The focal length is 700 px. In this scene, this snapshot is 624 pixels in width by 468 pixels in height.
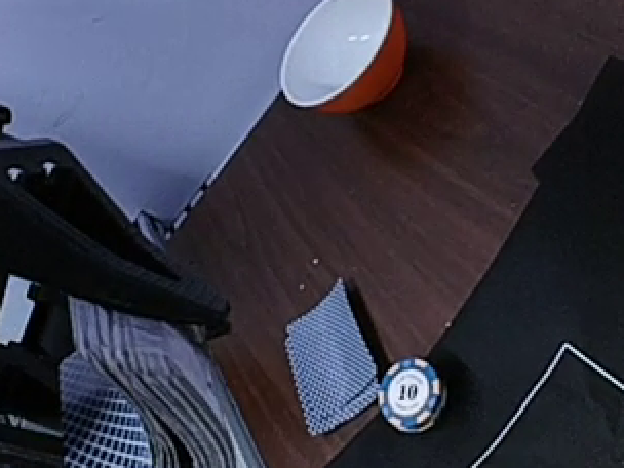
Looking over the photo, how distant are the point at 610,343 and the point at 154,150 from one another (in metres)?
0.53

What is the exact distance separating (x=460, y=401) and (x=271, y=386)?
16.7cm

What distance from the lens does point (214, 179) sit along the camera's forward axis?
0.69 metres

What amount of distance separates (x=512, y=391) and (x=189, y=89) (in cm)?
47.8

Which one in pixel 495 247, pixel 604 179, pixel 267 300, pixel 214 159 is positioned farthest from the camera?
pixel 214 159

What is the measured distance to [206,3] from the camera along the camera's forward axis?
666 mm

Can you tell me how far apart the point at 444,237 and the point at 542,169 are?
0.08 m

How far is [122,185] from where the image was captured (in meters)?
0.74

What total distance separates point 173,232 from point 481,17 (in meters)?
0.40

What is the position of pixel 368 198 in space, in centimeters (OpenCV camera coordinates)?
(4.2, -2.7, 52.2)

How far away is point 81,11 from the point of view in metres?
0.62

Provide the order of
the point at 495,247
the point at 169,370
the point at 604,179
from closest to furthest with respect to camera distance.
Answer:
the point at 169,370
the point at 604,179
the point at 495,247

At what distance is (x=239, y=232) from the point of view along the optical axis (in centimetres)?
62.3

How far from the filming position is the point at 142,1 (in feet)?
2.10

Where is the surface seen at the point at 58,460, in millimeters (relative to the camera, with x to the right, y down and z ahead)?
(-67, 62, 173)

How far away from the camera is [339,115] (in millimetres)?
586

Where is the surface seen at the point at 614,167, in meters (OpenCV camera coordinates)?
(0.172, -0.034, 0.371)

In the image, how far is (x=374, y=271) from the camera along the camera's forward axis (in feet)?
1.60

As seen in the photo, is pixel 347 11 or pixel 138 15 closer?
pixel 347 11

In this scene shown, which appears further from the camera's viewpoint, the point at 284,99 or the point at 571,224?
the point at 284,99

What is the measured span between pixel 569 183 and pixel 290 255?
24.3 centimetres

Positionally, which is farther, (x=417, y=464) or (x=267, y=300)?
(x=267, y=300)

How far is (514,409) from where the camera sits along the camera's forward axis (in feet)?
1.20
